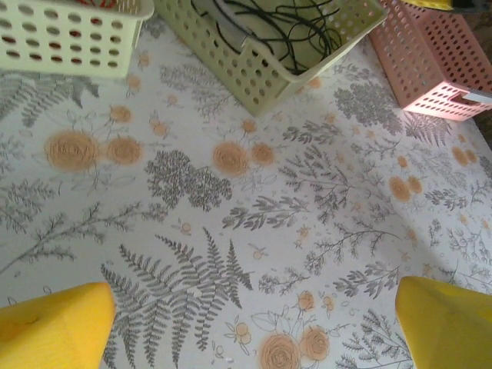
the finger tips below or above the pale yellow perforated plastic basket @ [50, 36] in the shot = below
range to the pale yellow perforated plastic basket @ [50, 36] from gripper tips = 25.7 cm
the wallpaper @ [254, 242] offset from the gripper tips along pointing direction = 16.9 cm
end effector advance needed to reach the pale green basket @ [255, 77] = 26.7 cm
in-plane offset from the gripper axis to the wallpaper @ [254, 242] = 0.3 cm right, then 10.6 cm down
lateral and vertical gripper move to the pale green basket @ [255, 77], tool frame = 0.5 cm right, then 3.6 cm up
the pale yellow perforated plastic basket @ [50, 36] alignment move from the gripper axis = 15.7 cm left, then 7.5 cm up
